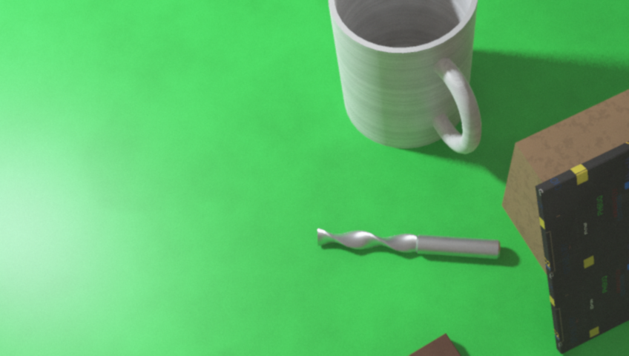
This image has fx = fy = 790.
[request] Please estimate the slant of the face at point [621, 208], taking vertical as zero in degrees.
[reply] 23
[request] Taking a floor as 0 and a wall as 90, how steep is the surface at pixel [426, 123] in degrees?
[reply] 90
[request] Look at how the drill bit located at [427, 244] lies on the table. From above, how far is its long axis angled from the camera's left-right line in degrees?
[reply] 7
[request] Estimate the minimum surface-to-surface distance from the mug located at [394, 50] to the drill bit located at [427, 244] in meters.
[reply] 0.047
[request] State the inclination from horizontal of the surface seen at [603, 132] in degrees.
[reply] 0
